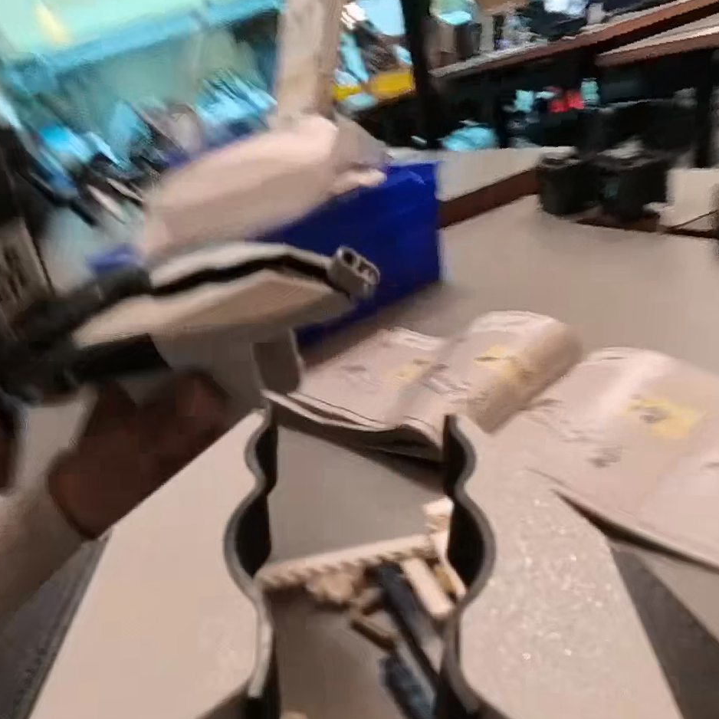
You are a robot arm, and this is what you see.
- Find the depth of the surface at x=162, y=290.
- 0.25m.
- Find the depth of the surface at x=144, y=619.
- 0.07m.
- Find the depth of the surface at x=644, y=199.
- 0.62m.
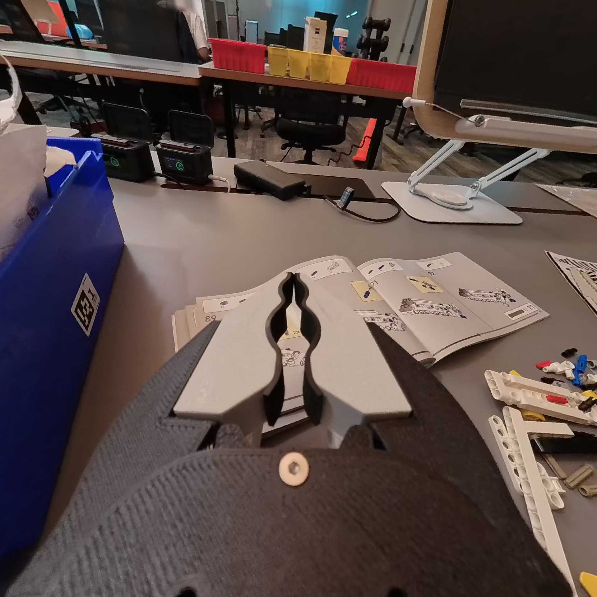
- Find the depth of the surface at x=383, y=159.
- 3.17m.
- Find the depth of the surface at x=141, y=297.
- 0.24m.
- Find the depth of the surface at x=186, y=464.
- 0.05m.
